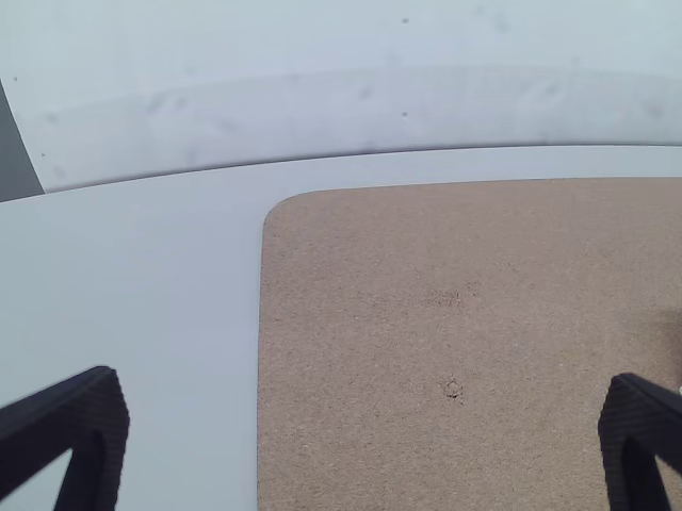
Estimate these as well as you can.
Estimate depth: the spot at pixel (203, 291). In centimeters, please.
About 41.5 cm
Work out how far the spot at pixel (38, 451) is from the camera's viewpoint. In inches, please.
About 2.6 in
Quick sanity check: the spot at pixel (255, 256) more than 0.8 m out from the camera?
No
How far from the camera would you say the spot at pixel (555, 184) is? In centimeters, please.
About 48.4 cm
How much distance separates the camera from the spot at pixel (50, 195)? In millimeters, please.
About 495 mm
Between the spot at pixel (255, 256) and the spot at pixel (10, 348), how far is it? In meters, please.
About 0.220 m
